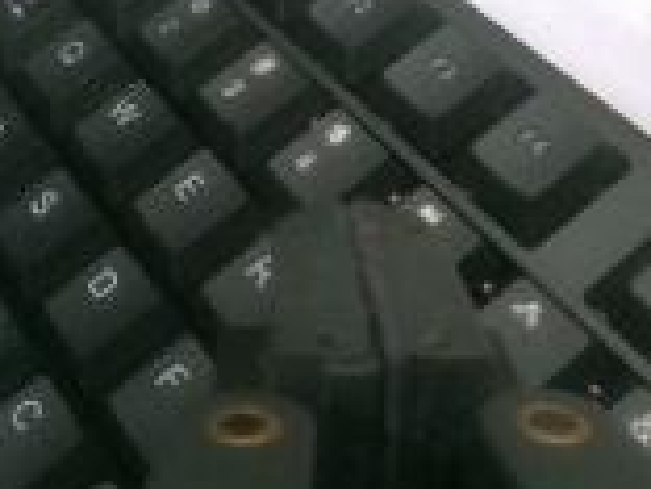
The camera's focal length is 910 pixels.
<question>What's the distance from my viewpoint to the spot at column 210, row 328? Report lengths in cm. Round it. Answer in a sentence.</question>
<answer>As far as I can tell, the spot at column 210, row 328 is 12 centimetres from the camera.</answer>
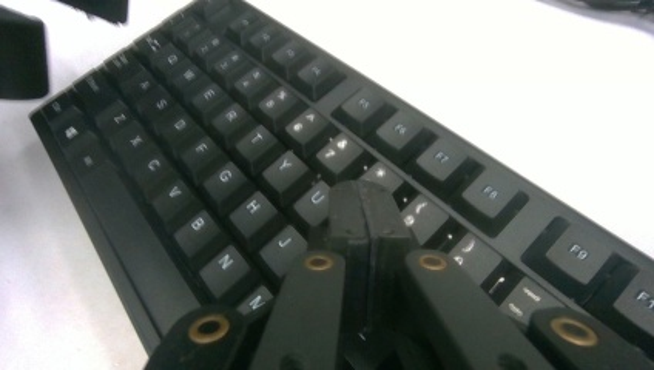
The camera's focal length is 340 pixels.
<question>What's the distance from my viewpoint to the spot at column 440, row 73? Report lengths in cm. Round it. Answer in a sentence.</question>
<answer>As far as I can tell, the spot at column 440, row 73 is 16 centimetres from the camera.</answer>
